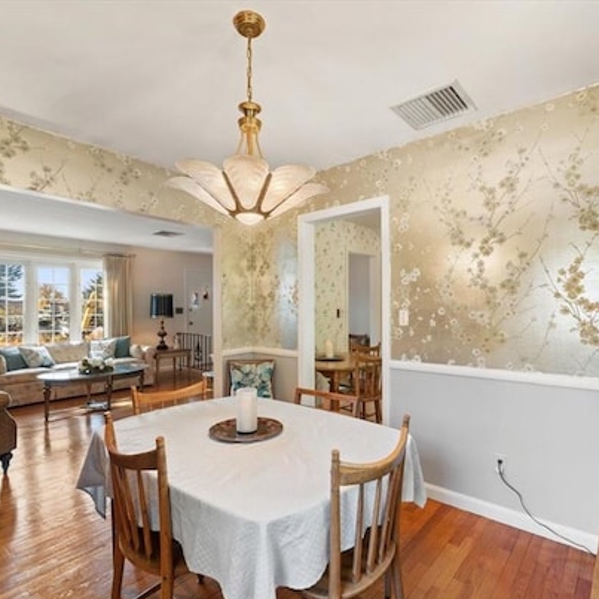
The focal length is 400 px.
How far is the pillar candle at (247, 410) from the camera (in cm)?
175.7
